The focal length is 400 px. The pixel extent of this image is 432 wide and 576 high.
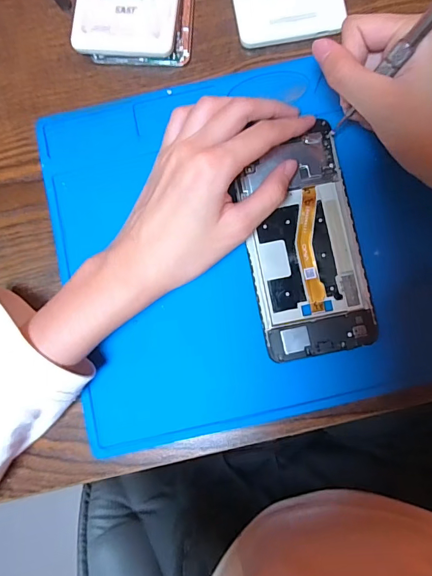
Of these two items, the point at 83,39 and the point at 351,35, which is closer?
the point at 351,35

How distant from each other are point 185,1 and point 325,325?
0.796 ft

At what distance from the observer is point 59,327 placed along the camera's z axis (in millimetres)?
226

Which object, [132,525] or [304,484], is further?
[132,525]

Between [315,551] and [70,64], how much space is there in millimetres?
429

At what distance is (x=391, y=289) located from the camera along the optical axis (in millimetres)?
256

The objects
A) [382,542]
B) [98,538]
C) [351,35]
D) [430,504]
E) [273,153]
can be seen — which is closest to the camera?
[351,35]

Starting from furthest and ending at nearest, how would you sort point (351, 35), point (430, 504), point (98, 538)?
point (98, 538) → point (430, 504) → point (351, 35)

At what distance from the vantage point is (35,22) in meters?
0.275

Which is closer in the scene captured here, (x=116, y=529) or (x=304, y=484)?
(x=304, y=484)

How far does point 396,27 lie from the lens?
0.186 metres

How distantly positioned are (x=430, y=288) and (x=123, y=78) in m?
0.254

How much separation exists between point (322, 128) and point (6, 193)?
0.221m

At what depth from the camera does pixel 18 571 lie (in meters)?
0.436

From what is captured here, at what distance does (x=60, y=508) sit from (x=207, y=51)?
1.592ft

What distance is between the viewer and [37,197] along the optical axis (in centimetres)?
27.6

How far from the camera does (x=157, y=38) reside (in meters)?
0.251

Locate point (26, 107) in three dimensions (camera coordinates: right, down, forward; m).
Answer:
(-0.134, -0.131, 0.278)

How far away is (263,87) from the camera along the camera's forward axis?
259mm

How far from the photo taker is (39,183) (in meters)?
0.276

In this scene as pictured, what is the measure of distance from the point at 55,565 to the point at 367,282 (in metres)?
0.437

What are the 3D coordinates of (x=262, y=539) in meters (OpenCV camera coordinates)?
(0.045, 0.226, 0.400)

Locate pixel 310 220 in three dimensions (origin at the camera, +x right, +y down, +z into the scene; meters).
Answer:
(0.063, -0.046, 0.254)
